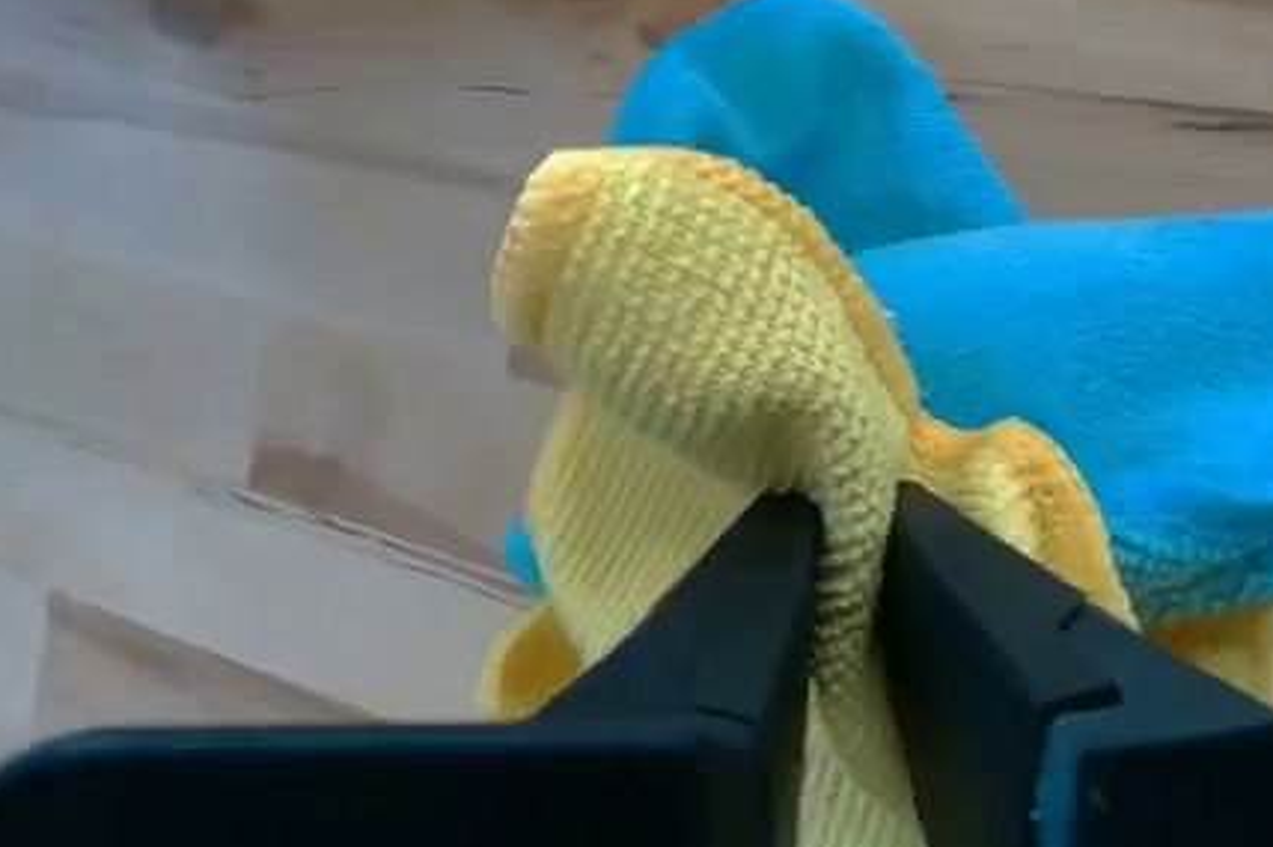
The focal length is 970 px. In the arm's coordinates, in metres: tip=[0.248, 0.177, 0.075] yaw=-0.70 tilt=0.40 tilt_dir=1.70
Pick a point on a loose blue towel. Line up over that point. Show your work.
Loose blue towel: pixel (1220, 387)
Spot straight below the gripper: (945, 415)
Error right in the image ≈ 0.047 m
Error up in the image ≈ 0.009 m
Image right, in the arm's axes = (cos(yaw), sin(yaw)) = (cos(-0.70), sin(-0.70)) = (0.765, -0.644)
Image up, in the arm's axes = (-sin(yaw), cos(yaw)) = (0.644, 0.765)
Move = error right × image right + error up × image up = 0.047 × (0.765, -0.644) + 0.009 × (0.644, 0.765) = (0.042, -0.023) m
New position = tip + move = (0.248, 0.177) + (0.042, -0.023) = (0.290, 0.154) m
Distance to move = √(0.042² + (-0.023)²) = 0.048 m
Lined up before the move (within 0.02 m)? 0.048 ≥ 0.02, so no
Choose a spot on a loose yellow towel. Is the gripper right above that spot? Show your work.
Loose yellow towel: pixel (688, 358)
Spot straight below the gripper: (945, 415)
Error right in the image ≈ -0.015 m
Error up in the image ≈ 0.019 m
Image right, in the arm's axes = (cos(yaw), sin(yaw)) = (cos(-0.70), sin(-0.70)) = (0.765, -0.644)
Image up, in the arm's axes = (-sin(yaw), cos(yaw)) = (0.644, 0.765)
Move = error right × image right + error up × image up = -0.015 × (0.765, -0.644) + 0.019 × (0.644, 0.765) = (0.001, 0.024) m
New position = tip + move = (0.248, 0.177) + (0.001, 0.024) = (0.249, 0.201) m
Distance to move = √(0.001² + 0.024²) = 0.024 m
Lined up (within 0.02 m)? 0.024 ≥ 0.02, so no
